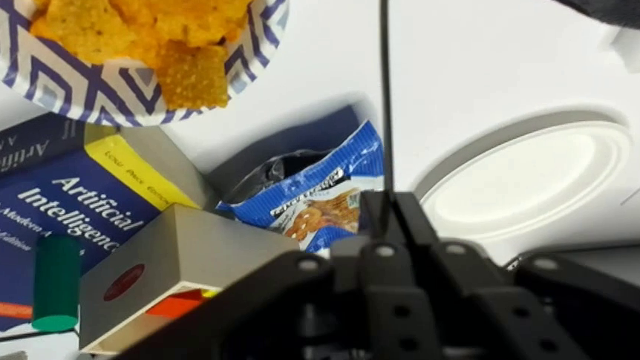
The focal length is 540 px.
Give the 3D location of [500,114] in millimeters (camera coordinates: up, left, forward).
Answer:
(56, -151, 469)

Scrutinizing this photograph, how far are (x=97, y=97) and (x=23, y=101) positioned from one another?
6.3 cm

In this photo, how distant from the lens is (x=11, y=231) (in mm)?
364

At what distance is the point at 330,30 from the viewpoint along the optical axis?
0.338m

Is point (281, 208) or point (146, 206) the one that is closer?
point (146, 206)

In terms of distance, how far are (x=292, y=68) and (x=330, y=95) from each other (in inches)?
1.72

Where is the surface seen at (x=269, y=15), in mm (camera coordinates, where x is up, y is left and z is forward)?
(83, 26, 271)

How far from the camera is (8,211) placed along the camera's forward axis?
344mm

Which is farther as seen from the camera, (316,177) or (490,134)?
(490,134)

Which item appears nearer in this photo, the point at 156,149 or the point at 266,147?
the point at 156,149

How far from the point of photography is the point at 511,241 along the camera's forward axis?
0.732 m

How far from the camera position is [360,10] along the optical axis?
332mm

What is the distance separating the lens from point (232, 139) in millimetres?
405

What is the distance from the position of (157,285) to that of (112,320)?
0.180ft

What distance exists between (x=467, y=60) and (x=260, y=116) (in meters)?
0.155

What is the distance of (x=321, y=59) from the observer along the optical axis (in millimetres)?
359

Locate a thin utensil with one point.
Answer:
(384,60)

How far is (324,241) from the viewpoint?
521 mm
